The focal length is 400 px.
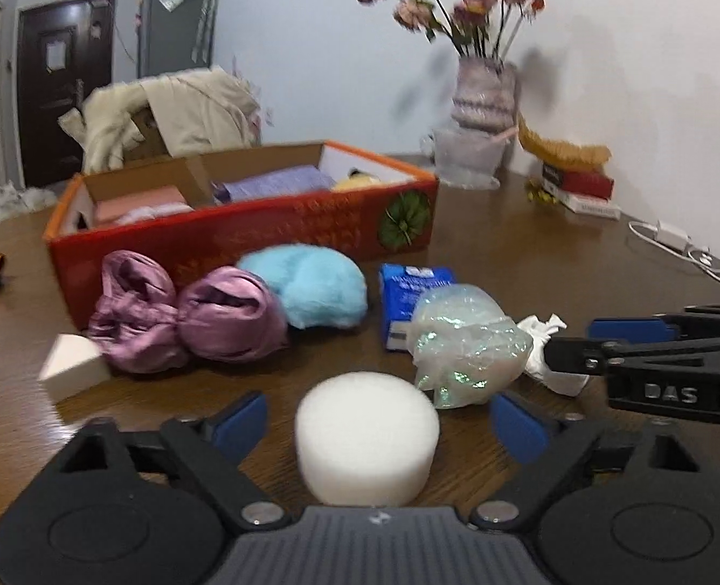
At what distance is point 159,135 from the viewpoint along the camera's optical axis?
970mm

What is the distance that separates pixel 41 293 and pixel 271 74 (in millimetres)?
1786

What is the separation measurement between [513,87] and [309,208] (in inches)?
25.33

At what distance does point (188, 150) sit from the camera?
1.006 metres

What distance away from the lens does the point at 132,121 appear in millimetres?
910

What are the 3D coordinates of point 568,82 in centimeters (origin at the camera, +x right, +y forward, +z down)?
(40.6, 63.9, -41.9)

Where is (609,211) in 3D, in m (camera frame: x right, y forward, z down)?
(0.410, 0.563, -0.135)

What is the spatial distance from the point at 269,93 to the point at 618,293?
188.6 cm

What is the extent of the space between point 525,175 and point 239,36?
2.056m

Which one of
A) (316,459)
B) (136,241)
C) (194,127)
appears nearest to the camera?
(316,459)

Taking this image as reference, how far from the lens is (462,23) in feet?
2.144

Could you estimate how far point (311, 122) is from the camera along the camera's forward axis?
4.941 ft

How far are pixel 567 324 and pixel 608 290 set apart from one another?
10.1 cm

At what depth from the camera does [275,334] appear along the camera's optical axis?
213 millimetres

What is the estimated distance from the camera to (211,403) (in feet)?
0.639

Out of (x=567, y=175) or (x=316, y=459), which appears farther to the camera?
(x=567, y=175)

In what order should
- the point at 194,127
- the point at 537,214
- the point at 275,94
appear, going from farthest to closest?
the point at 275,94
the point at 194,127
the point at 537,214

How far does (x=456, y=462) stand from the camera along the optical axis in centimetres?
17.2

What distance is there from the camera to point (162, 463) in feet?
0.279

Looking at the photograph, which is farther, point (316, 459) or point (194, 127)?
point (194, 127)

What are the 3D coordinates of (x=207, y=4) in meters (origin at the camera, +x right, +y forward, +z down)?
(-1.129, 2.198, -2.071)

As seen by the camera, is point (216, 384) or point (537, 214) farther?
point (537, 214)

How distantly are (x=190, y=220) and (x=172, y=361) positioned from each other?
9.5cm
